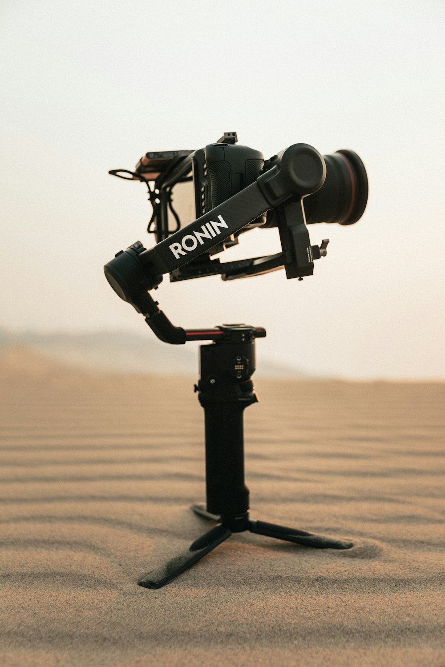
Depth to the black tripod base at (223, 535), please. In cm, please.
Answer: about 91.3 cm
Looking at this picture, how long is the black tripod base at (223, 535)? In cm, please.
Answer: about 22.0 cm
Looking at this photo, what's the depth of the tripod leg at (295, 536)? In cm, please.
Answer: about 92.5 cm
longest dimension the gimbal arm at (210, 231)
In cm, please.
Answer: about 22.4 cm
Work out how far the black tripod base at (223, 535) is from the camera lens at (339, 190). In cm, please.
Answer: about 36.6 cm
